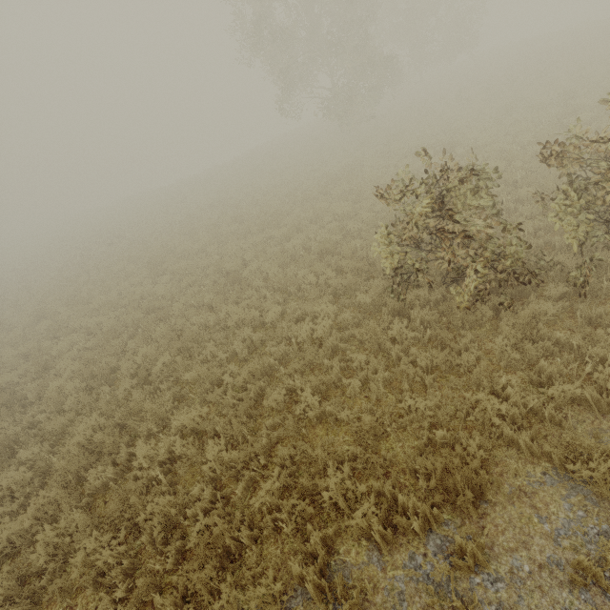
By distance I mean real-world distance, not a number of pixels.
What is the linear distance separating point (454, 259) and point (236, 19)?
86.2 feet

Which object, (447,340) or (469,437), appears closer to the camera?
(469,437)

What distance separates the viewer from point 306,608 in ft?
11.5

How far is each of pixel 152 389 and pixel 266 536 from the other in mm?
4781

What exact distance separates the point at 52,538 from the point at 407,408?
6.02 m

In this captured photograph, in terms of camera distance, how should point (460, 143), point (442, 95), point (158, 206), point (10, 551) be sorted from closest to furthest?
point (10, 551) → point (460, 143) → point (442, 95) → point (158, 206)

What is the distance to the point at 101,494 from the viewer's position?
589 centimetres

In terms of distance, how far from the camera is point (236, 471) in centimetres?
508

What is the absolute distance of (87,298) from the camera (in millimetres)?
14008

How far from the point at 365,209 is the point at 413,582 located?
35.9 feet

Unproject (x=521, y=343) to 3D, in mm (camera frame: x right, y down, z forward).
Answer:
(3541, 630, 4980)

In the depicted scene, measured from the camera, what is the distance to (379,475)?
4395mm

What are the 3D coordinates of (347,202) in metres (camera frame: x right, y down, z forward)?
(1.75, -4.22, 12.55)

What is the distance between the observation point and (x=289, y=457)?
4953 millimetres

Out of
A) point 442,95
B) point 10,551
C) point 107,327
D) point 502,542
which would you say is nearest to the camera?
point 502,542

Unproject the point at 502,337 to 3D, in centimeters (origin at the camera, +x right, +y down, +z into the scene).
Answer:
(335, 56, 517)

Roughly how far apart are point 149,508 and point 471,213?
6985mm

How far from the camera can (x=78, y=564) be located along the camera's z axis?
4.43m

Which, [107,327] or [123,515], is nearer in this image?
[123,515]

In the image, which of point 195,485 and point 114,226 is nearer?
point 195,485

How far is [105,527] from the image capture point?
15.6ft

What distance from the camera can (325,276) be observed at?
843 centimetres
